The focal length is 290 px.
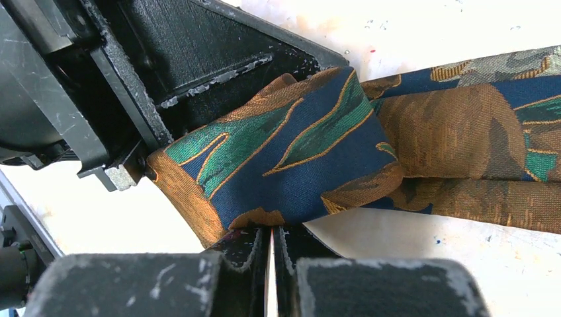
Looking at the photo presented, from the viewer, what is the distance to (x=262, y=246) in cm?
8.6

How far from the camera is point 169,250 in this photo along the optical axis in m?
0.20

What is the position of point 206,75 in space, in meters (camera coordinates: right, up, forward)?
(-0.028, 0.032, 0.108)

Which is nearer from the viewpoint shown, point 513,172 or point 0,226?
point 513,172

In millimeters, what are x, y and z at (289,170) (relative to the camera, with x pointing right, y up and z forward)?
(3, -3, 92)

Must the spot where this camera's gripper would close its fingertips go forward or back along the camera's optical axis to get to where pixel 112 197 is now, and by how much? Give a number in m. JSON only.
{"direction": "forward", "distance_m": 0.091}

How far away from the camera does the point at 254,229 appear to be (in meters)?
0.10

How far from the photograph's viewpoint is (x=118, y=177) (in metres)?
0.09

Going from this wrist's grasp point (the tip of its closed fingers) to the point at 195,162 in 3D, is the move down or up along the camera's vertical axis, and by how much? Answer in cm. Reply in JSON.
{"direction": "up", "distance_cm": 2.0}

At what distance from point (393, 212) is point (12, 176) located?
0.47 metres

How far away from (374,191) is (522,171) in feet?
0.15

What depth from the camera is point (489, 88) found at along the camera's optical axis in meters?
0.10

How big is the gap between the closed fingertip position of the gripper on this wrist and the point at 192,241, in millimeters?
73

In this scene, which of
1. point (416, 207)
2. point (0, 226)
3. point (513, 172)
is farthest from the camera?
point (0, 226)

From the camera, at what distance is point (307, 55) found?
0.11 metres

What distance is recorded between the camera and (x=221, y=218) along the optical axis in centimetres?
9.5

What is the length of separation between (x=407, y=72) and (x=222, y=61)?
7.6cm

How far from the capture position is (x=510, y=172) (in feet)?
0.30

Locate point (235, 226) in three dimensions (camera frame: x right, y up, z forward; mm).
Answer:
(-15, -22, 95)

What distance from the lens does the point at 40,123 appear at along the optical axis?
0.10 meters

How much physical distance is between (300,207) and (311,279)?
0.201 ft

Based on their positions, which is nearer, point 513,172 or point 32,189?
point 513,172

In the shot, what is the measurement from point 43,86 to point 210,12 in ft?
0.19

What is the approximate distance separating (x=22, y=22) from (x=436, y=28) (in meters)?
0.14

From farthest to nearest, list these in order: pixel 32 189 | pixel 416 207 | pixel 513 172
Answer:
pixel 32 189, pixel 416 207, pixel 513 172

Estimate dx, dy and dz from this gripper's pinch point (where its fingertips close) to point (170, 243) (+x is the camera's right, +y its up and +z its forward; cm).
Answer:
(-7.3, -3.7, 5.0)

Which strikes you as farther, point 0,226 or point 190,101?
point 0,226
